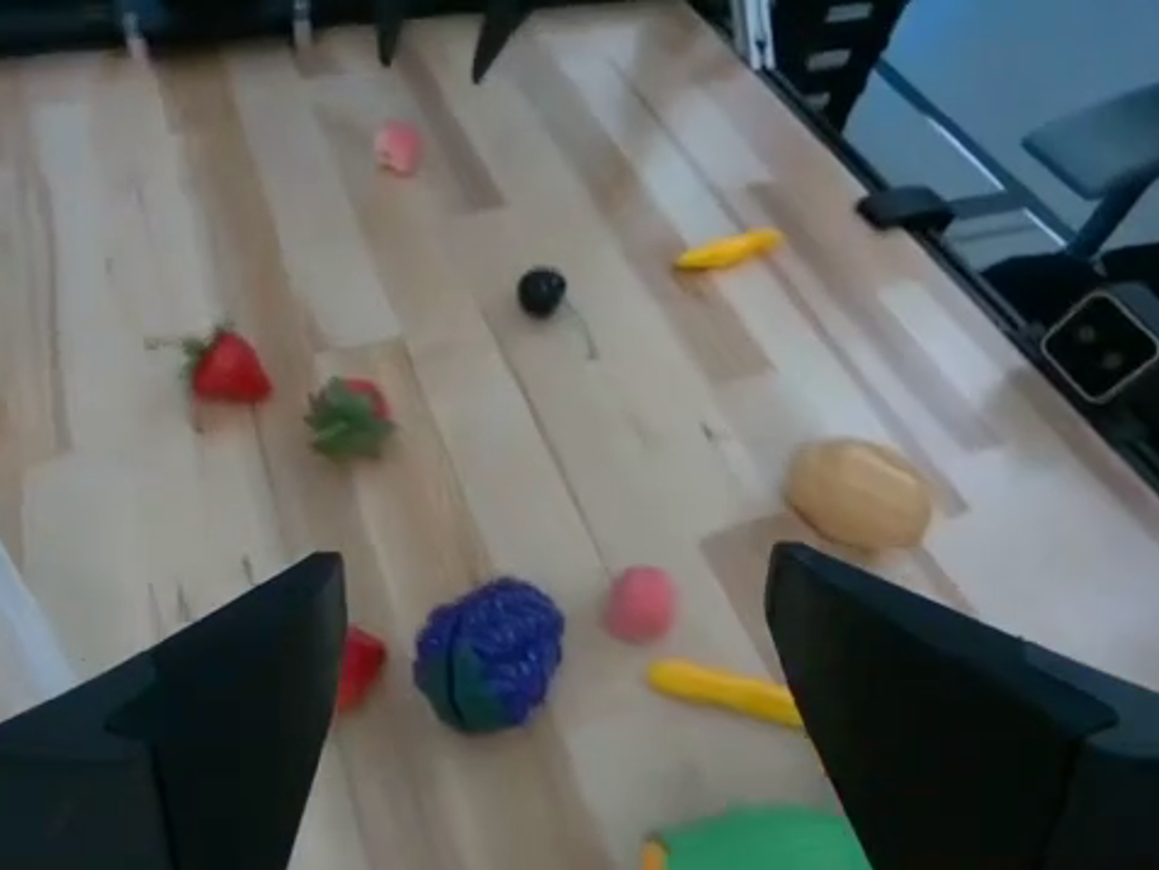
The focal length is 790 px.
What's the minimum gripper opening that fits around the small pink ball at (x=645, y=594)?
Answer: 2.6 cm
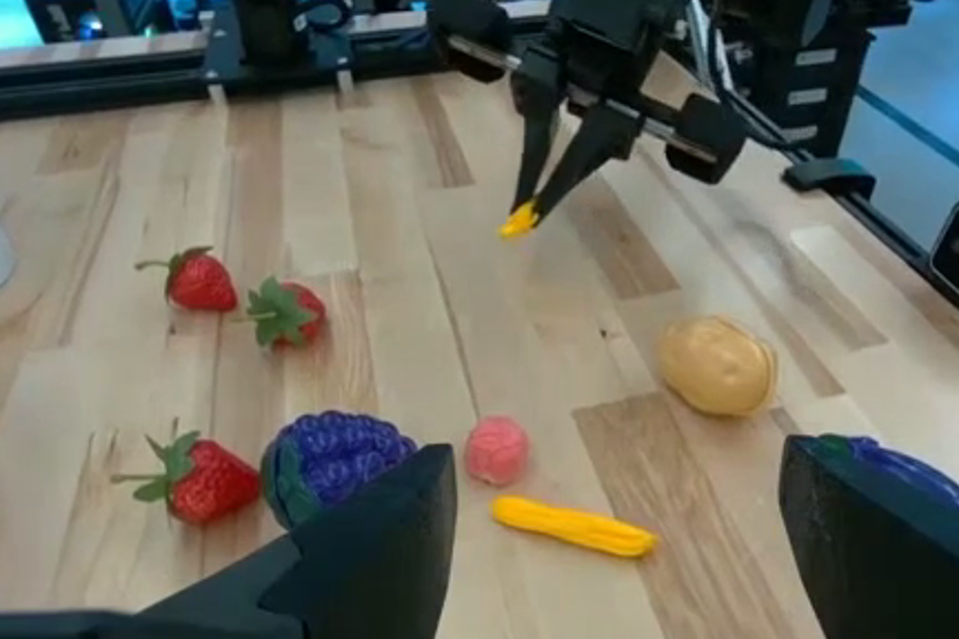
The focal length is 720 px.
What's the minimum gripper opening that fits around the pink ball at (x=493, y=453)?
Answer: 2.6 cm
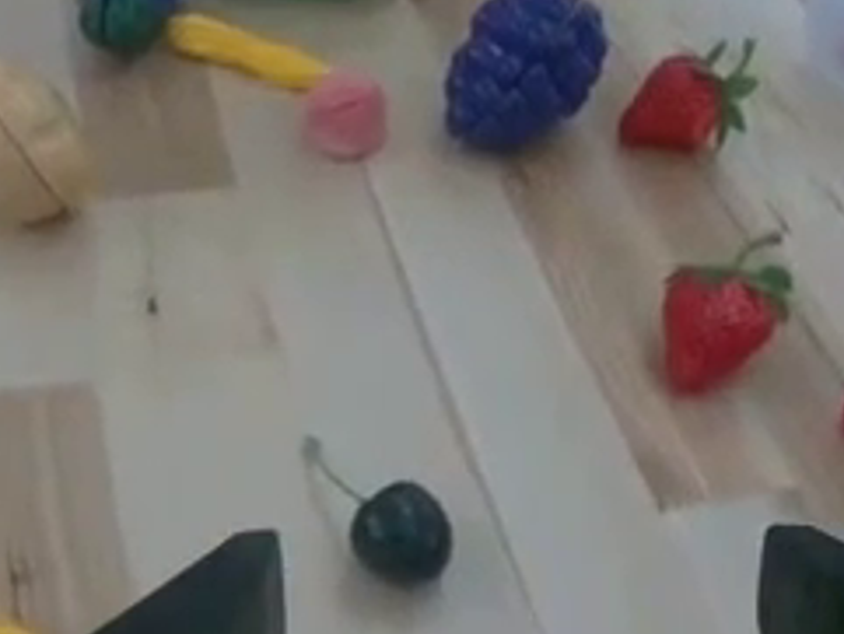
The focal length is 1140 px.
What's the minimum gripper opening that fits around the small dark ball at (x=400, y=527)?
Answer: 2.4 cm
